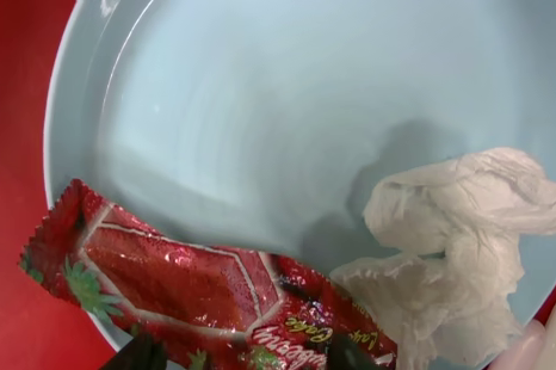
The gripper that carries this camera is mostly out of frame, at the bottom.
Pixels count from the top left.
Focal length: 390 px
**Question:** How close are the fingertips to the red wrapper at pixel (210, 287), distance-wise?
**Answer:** About 2.1 centimetres.

